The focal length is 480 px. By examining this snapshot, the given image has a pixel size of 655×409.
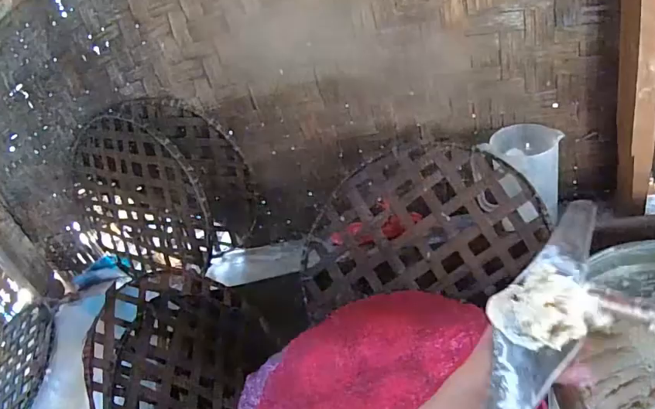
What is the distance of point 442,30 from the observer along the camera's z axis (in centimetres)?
65.6

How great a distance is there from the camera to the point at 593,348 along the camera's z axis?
565 millimetres

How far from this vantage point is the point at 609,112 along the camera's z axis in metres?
0.69

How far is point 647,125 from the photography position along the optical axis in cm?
59.5

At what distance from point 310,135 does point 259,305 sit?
0.31m

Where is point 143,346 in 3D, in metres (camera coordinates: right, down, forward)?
(-0.276, 0.181, 0.627)

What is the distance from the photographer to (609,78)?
655 millimetres

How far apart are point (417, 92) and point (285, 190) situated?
328mm

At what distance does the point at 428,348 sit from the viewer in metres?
0.54

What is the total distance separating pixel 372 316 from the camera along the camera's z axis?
60.8 centimetres

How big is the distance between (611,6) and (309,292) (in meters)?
0.65

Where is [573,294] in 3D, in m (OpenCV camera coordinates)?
(0.164, 0.059, 0.283)

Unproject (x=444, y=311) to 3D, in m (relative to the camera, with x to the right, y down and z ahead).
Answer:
(0.148, 0.135, 0.579)

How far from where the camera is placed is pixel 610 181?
76.1cm

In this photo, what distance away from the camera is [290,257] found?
37.12 inches
